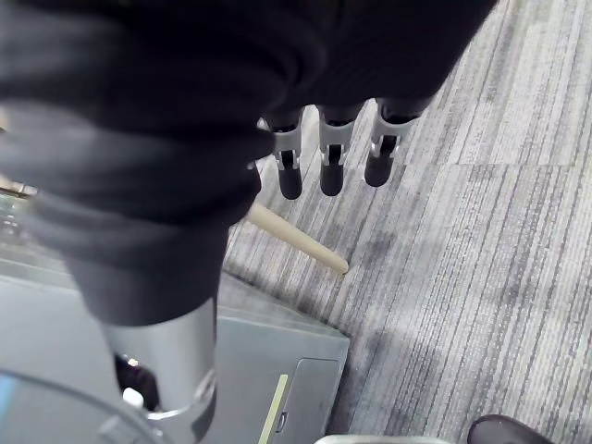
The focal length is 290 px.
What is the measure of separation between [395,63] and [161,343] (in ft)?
0.293

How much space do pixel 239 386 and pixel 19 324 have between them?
0.533 feet

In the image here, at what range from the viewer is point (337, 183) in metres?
0.184

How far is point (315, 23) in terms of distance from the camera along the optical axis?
0.053m

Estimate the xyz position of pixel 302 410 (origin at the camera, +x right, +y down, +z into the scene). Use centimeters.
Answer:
(2.3, 18.9, 31.8)

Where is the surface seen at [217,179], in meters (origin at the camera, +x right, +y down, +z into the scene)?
(-0.012, -0.011, 0.056)

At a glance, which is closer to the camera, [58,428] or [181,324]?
[181,324]

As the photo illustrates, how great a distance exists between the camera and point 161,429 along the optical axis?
0.086m

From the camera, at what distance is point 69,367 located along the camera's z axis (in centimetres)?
16.4

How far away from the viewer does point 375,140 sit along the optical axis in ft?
0.487

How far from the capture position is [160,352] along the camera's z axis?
0.228ft

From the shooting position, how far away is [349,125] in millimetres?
146

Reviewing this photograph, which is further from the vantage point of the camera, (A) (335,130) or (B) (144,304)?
(A) (335,130)

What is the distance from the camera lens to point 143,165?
4.8cm

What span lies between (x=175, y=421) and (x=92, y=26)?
0.306ft

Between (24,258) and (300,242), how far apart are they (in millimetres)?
262

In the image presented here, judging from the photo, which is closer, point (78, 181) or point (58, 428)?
point (78, 181)

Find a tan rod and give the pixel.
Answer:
(296,236)
